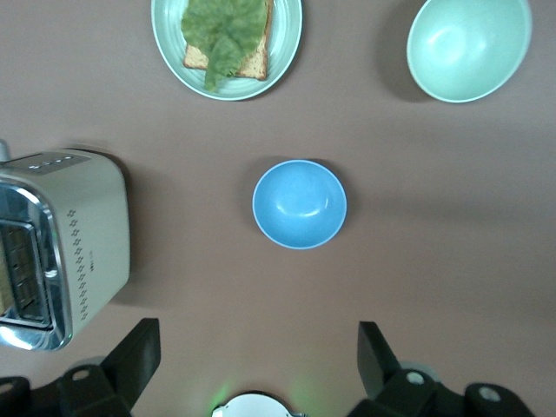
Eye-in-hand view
Q: For the blue bowl at [300, 203], what's the left/right correction for the gripper? (Unit: centimeters)
A: 4.0 cm right
Q: Please find the distance between the toaster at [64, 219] and the gripper's fingertips. (Unit: centimeters)
A: approx. 35.6 cm
Q: From the tips of the fingers, how far forward along the approach axis is the blue bowl at [300, 203]? (Unit: centimeters)
A: approx. 37.0 cm
